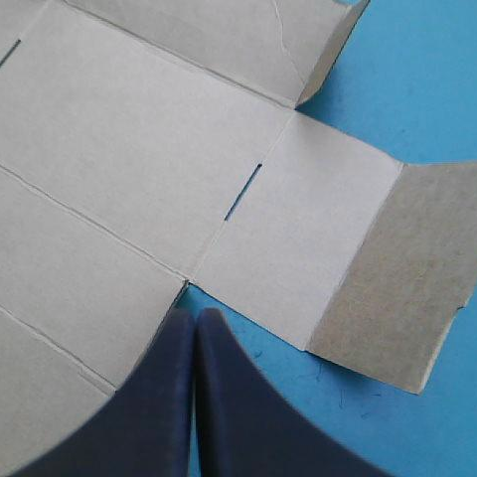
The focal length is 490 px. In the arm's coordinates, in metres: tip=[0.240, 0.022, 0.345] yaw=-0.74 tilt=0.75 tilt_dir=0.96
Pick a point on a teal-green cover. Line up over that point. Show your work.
Teal-green cover: at (446, 89)
Where the gripper would land: (224, 389)
Error right in the picture ≈ 0.198 m
Error up in the picture ≈ 0.255 m
Picture right, in the arm's axes = (cos(yaw), sin(yaw)) = (cos(-0.74), sin(-0.74)) = (0.738, -0.674)
Picture up, in the arm's axes = (-sin(yaw), cos(yaw)) = (0.674, 0.738)
Move = error right × picture right + error up × picture up = 0.198 × (0.738, -0.674) + 0.255 × (0.674, 0.738) = (0.318, 0.055) m
New position = tip + move = (0.240, 0.022) + (0.318, 0.055) = (0.558, 0.077) m
Length of the move = √(0.318² + 0.055²) = 0.323 m
Lined up to begin with (within 0.02 m)? 0.323 ≥ 0.02, so no
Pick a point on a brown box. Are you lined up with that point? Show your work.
Brown box: at (118, 149)
Where the gripper would land: (224, 389)
Error right in the picture ≈ -0.096 m
Error up in the picture ≈ 0.206 m
Picture right, in the arm's axes = (cos(yaw), sin(yaw)) = (cos(-0.74), sin(-0.74)) = (0.738, -0.674)
Picture up, in the arm's axes = (-sin(yaw), cos(yaw)) = (0.674, 0.738)
Move = error right × picture right + error up × picture up = -0.096 × (0.738, -0.674) + 0.206 × (0.674, 0.738) = (0.068, 0.217) m
New position = tip + move = (0.240, 0.022) + (0.068, 0.217) = (0.308, 0.239) m
Length of the move = √(0.068² + 0.217²) = 0.227 m
Lined up (within 0.02 m)? 0.227 ≥ 0.02, so no
